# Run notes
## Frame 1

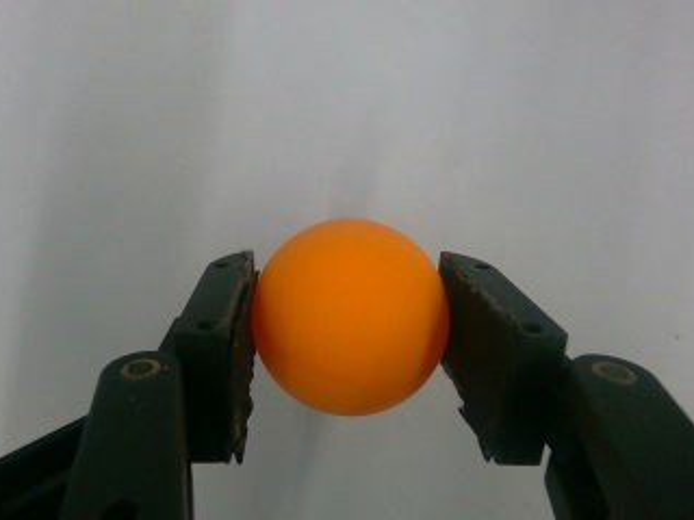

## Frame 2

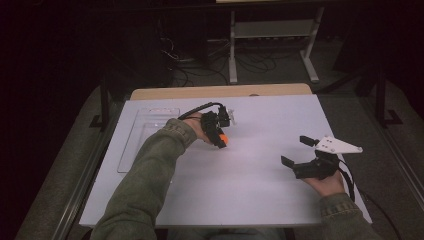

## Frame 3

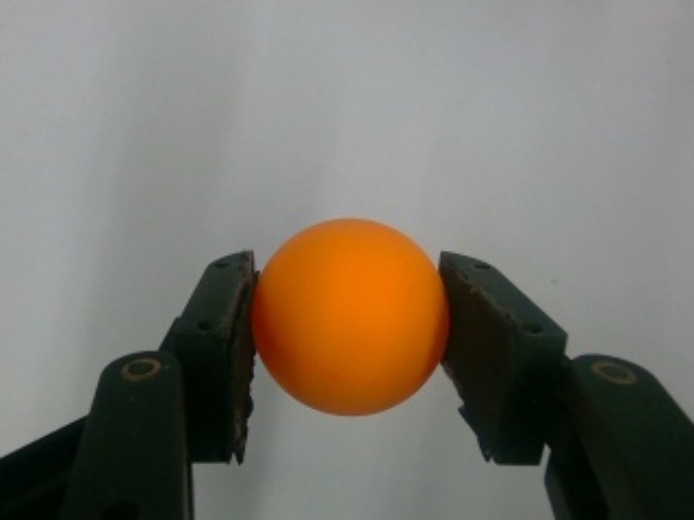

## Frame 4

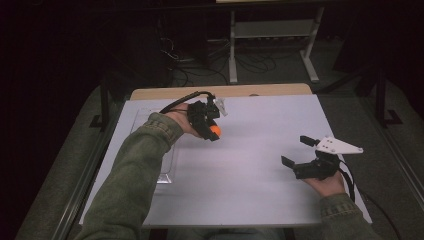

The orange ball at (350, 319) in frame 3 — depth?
about 7.6 cm
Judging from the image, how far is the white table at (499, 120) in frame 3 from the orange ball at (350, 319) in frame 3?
about 19.0 cm
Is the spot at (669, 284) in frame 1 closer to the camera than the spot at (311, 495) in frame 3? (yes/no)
yes
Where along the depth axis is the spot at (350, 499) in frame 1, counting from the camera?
about 16.0 cm
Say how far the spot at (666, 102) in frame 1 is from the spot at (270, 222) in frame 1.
about 13.6 cm
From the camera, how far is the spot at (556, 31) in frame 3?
about 23.5 cm
